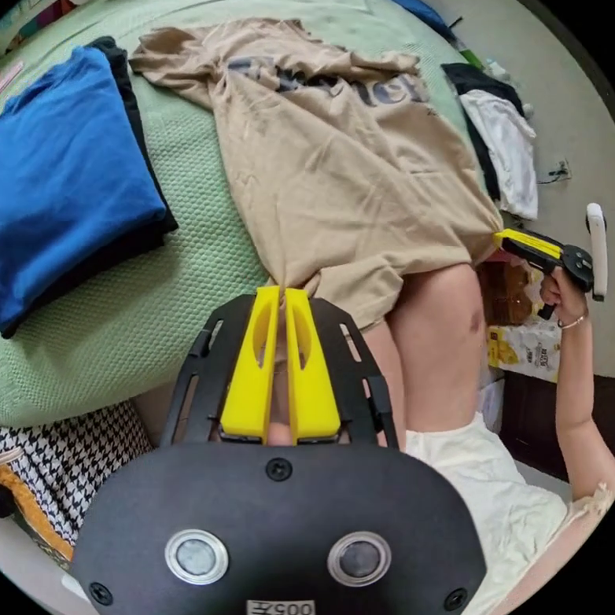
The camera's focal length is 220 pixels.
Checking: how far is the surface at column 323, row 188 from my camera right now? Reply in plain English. Close to 9.0 in.
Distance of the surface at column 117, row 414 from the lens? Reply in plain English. I'd say 16.9 in.
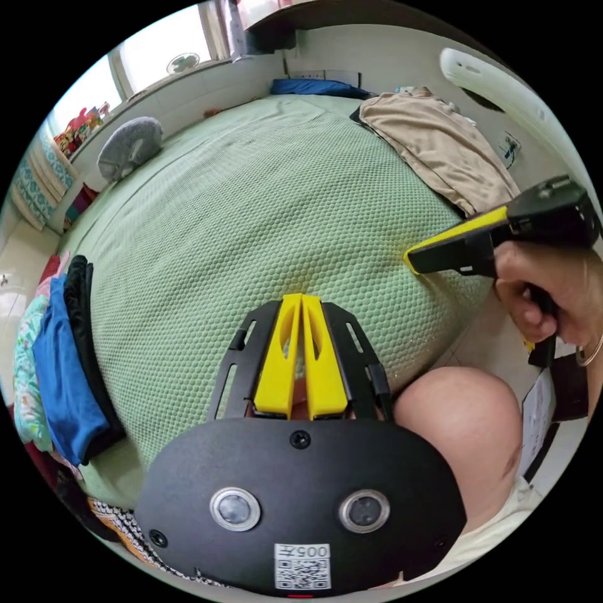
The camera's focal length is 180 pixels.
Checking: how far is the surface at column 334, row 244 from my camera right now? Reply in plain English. Close to 7.1 in.
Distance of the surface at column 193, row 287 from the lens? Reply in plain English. I'd say 7.3 in.
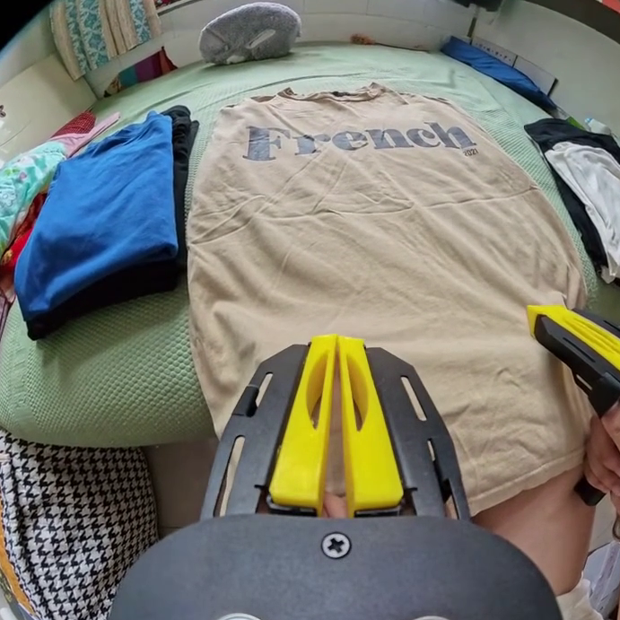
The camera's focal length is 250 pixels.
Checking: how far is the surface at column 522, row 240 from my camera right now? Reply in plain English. Close to 10.2 in.
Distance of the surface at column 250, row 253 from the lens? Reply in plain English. I'd say 11.2 in.
